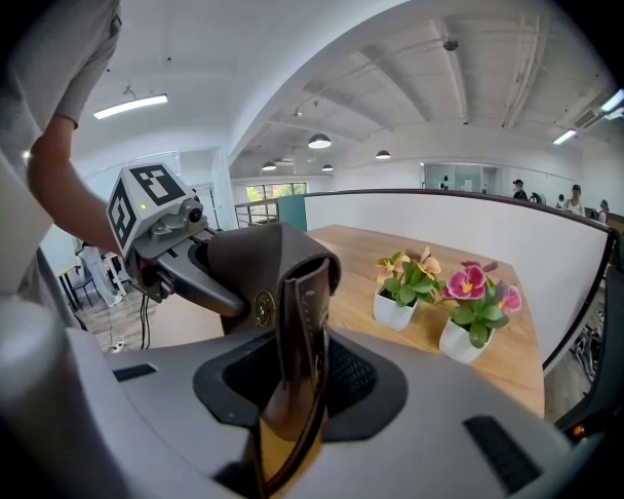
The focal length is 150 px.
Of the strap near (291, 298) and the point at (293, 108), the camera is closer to the strap near (291, 298).
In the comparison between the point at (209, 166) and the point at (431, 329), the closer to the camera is the point at (431, 329).
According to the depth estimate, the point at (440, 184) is 4.25 m from the camera.
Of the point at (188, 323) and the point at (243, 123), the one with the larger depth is the point at (243, 123).
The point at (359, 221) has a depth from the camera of 0.96 m.
